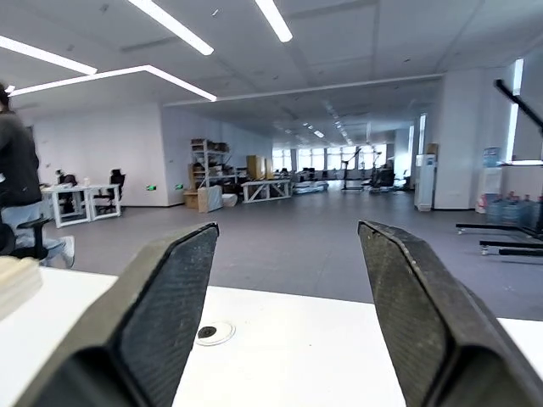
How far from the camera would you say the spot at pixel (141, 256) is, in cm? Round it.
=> 7 centimetres
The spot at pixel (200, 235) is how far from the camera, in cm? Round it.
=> 8 centimetres
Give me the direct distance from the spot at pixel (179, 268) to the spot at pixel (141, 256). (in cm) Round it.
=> 1 centimetre
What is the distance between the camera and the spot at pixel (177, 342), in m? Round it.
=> 0.07 metres
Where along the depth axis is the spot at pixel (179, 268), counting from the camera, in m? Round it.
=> 0.07 metres
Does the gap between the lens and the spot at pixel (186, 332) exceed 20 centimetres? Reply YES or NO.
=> NO
